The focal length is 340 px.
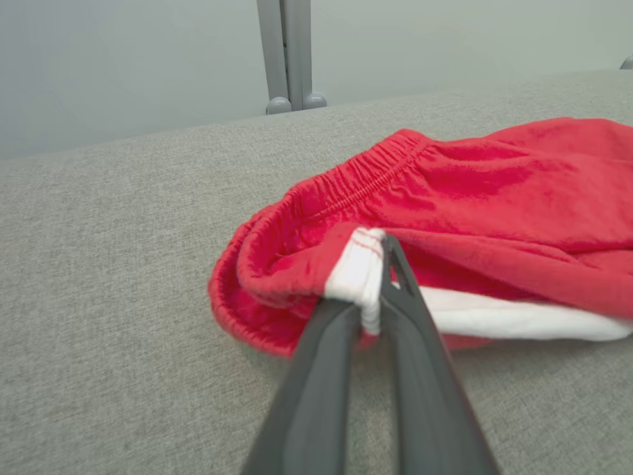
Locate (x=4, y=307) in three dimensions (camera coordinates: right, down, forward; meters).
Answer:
(-0.139, 0.031, 0.164)

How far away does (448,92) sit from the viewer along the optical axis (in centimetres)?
33.0

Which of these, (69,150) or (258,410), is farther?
(69,150)

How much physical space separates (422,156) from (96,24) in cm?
47.1

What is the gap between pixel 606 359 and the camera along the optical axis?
0.445 feet

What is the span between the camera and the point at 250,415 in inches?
5.11

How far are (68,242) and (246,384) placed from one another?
0.127 metres

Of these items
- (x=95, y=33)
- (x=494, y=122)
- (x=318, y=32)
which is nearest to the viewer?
(x=494, y=122)

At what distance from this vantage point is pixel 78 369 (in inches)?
5.66

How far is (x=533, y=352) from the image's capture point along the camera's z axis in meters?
0.139

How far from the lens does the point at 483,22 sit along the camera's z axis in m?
0.591

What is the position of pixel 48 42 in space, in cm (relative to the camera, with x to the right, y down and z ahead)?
(-32.1, -23.5, 42.6)

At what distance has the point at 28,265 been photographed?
180mm

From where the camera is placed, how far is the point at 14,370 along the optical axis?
144mm

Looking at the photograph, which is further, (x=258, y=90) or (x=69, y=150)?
(x=258, y=90)

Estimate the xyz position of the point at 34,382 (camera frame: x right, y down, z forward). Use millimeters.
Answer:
(-108, 56, 141)

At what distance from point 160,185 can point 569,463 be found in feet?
0.810

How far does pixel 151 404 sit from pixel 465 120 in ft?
0.938

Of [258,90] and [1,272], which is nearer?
[1,272]

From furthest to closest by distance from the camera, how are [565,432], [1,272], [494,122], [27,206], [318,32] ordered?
[318,32] → [494,122] → [27,206] → [1,272] → [565,432]

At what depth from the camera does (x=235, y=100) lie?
55.1cm

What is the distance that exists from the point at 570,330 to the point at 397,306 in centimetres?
9.1

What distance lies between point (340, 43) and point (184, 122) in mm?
278
